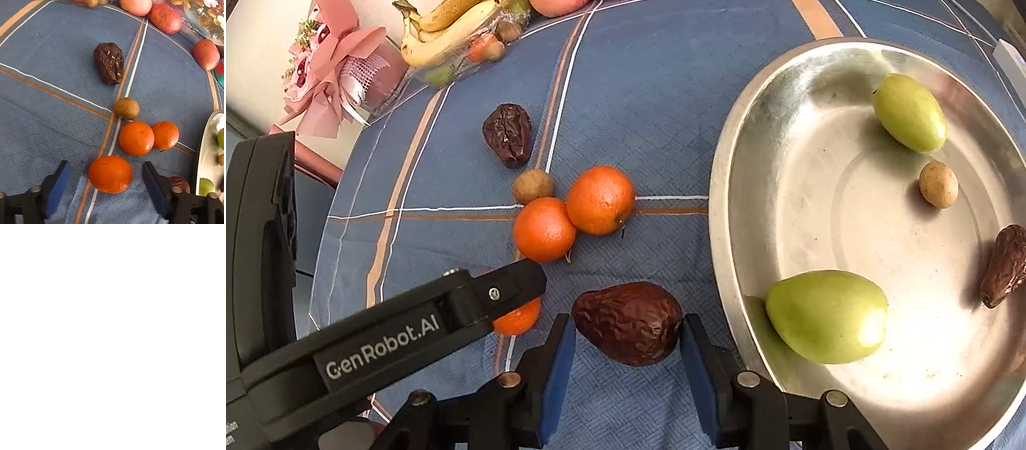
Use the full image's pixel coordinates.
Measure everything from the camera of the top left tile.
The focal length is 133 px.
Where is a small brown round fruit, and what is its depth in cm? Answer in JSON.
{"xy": [126, 108], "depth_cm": 13.3}
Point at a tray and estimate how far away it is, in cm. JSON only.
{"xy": [209, 139], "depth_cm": 19.5}
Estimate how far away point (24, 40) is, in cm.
13.4
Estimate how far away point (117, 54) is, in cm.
13.9
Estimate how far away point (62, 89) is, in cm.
13.8
